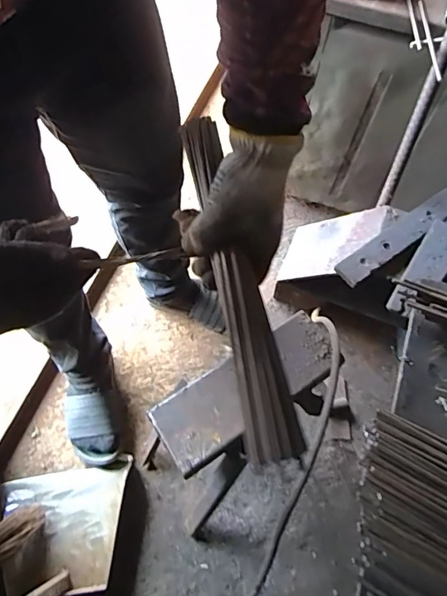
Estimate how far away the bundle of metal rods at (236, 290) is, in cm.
40.0
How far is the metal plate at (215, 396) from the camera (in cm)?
65.0
